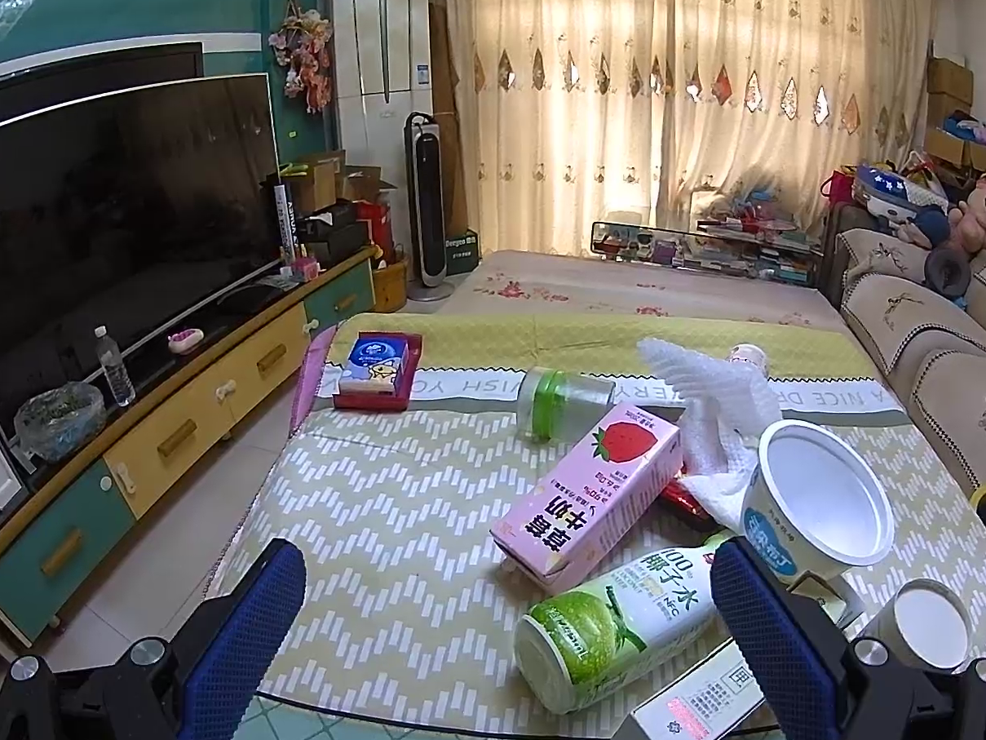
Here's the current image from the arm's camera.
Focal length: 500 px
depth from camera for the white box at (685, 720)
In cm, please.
15 centimetres
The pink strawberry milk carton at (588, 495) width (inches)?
2 inches
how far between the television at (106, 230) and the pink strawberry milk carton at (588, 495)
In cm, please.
162 centimetres
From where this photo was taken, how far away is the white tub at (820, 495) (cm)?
24 centimetres
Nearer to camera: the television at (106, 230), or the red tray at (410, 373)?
The red tray
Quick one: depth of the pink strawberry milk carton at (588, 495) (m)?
0.28 metres
